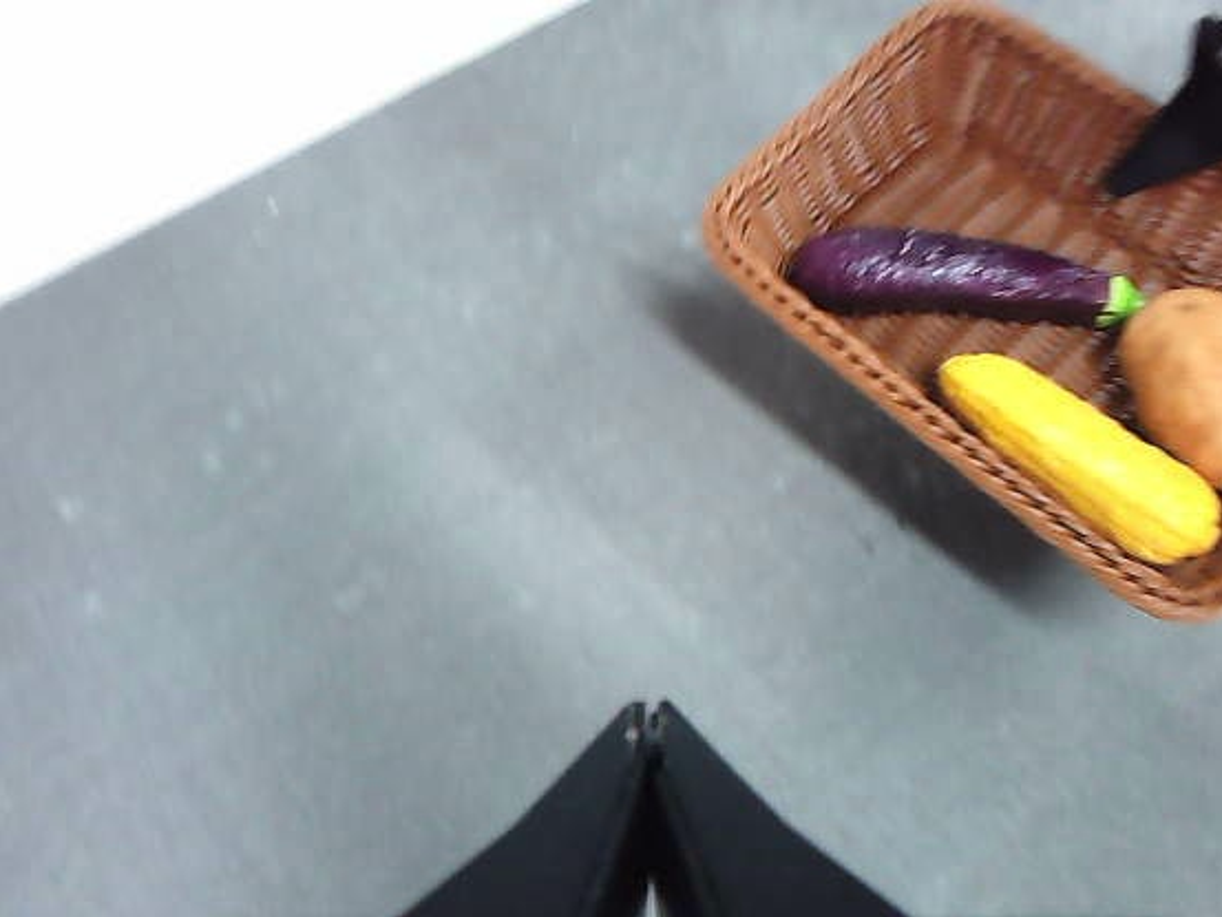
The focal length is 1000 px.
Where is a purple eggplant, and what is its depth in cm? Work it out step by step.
Location: (951, 275)
Edge pixels: (785, 267), (1111, 285)
Apparent span = √((1111 − 785)² + (285 − 267)²) = 326 px
Actual span ≈ 16.5 cm
Distance = focal length × actual span ÷ apparent span = 1000 × 16.5 ÷ 326 = 50.6 cm
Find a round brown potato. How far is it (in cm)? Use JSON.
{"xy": [1209, 383], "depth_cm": 45.4}
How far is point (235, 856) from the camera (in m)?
0.473
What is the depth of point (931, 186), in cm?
58.3
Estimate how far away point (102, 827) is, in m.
0.485
